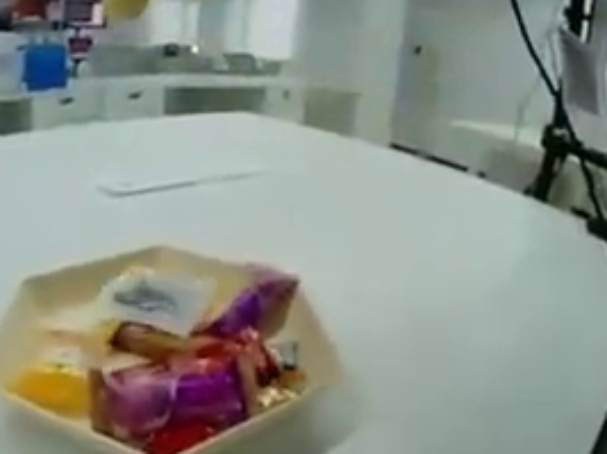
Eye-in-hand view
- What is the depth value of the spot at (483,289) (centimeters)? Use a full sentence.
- In camera coordinates, the spot at (483,289) has a depth of 47.2 centimeters.
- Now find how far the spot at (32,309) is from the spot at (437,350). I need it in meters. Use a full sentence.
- The distance of the spot at (437,350) from the spot at (32,309) is about 0.298 meters.
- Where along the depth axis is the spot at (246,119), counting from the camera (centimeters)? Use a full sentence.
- The spot at (246,119) lies at roughly 134.3 centimeters from the camera.
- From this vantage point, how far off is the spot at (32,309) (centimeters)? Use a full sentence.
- The range from the camera to the spot at (32,309) is 28.7 centimeters.
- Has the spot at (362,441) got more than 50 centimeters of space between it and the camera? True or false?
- False.
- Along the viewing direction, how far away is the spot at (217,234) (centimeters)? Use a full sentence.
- The distance between the lens and the spot at (217,234) is 50.7 centimeters.
